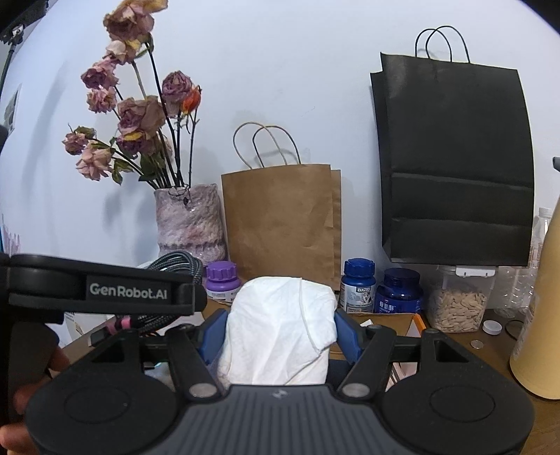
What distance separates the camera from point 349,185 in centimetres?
44.4

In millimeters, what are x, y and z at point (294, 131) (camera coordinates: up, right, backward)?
(225, 24, -446)

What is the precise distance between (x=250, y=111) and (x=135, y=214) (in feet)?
1.28

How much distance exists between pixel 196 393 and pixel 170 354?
0.075ft

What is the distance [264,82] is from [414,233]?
392 mm

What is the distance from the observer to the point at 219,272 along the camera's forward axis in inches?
16.32

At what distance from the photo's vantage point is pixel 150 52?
23.8cm

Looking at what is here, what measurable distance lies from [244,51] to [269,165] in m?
0.27

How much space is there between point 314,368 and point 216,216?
1.297 feet

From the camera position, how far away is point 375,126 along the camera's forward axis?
40.3 cm

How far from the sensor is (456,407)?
0.136 ft

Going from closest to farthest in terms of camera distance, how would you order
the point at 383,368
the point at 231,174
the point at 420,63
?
the point at 383,368, the point at 420,63, the point at 231,174

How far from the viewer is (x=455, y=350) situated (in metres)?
0.07

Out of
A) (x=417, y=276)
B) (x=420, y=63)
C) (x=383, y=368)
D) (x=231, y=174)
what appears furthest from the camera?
(x=231, y=174)

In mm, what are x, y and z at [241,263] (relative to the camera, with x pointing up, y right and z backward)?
(-20, -71, -469)

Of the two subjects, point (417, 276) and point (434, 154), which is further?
point (417, 276)

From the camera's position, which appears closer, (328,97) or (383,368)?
(383,368)

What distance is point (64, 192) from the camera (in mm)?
678

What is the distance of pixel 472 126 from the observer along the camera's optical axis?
0.27 m

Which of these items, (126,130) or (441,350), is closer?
(441,350)

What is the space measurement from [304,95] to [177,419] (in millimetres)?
505

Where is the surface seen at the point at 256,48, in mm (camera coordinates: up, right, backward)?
(419, -50, -413)

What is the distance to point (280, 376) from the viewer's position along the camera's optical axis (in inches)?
3.96
